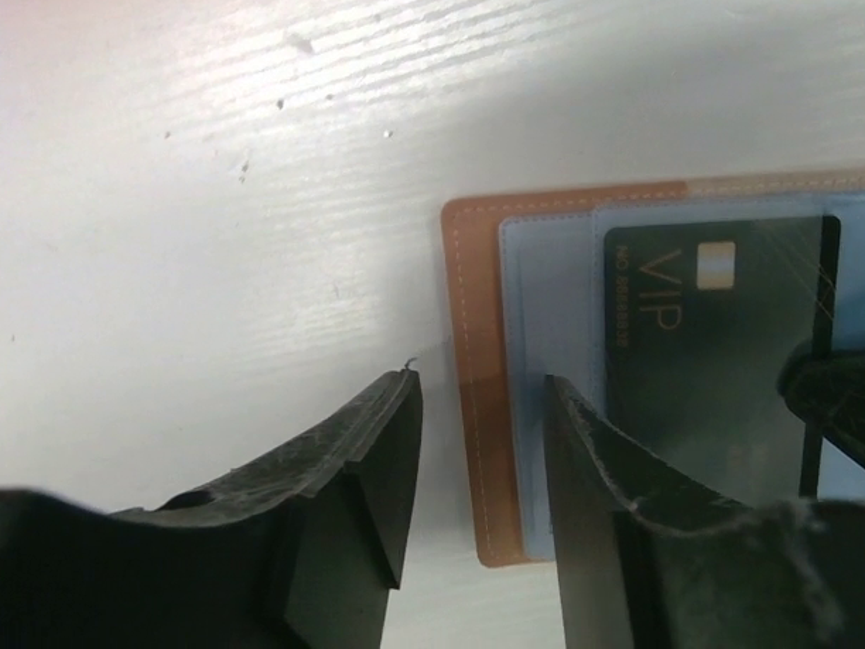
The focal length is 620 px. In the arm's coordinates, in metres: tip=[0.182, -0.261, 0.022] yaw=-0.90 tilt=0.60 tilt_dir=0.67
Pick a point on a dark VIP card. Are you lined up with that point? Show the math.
Dark VIP card: pixel (721, 287)
Spot straight below the gripper: (480, 373)
Error right in the picture ~ 0.058 m
Error up in the picture ~ 0.023 m
Picture right, in the arm's axes = (cos(yaw), sin(yaw)) = (cos(-0.90), sin(-0.90)) = (0.622, -0.783)
Picture up, in the arm's axes = (-sin(yaw), cos(yaw)) = (0.783, 0.622)
Move = error right * picture right + error up * picture up = 0.058 * (0.622, -0.783) + 0.023 * (0.783, 0.622) = (0.054, -0.031) m
Goal = tip + move = (0.182, -0.261) + (0.054, -0.031) = (0.236, -0.292) m
Length of the move = sqrt(0.054**2 + (-0.031)**2) = 0.062 m
Lined up (within 0.02 m)? 0.062 >= 0.02, so no
